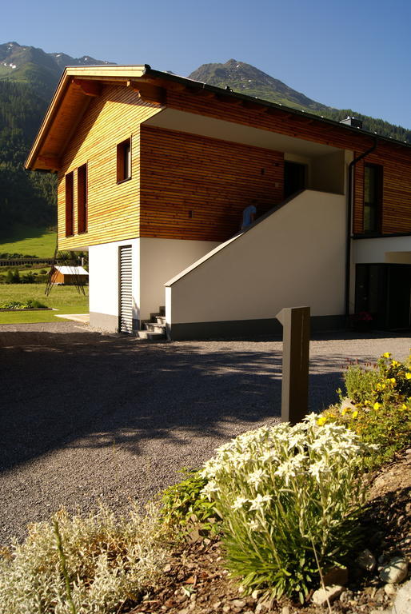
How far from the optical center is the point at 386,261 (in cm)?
1486

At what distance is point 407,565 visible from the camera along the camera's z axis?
7.19 ft

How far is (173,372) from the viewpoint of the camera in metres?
8.27

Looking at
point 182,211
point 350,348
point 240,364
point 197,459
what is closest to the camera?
point 197,459

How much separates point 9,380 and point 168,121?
309 inches

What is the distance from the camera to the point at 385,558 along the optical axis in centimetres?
231

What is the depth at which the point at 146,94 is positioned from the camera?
11141mm

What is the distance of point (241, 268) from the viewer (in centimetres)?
1288

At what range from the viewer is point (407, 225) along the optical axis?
711 inches

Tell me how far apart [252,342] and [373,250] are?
5910mm

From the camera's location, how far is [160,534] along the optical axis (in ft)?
9.17

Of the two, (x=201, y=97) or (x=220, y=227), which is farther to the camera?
(x=220, y=227)

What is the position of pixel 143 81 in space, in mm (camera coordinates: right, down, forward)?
(-1424, -5191, 10891)

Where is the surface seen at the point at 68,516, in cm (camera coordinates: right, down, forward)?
(-97, 149, 336)

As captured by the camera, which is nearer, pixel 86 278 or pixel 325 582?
pixel 325 582

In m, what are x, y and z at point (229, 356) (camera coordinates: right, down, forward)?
(0.49, 1.03, 9.81)

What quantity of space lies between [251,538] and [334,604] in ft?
1.44

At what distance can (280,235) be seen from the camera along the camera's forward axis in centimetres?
1370

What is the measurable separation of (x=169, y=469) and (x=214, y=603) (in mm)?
1984

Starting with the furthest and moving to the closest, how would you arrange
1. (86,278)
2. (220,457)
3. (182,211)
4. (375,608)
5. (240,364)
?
1. (86,278)
2. (182,211)
3. (240,364)
4. (220,457)
5. (375,608)

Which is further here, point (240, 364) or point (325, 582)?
point (240, 364)

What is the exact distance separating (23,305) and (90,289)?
29.7ft

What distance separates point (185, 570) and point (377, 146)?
1654cm
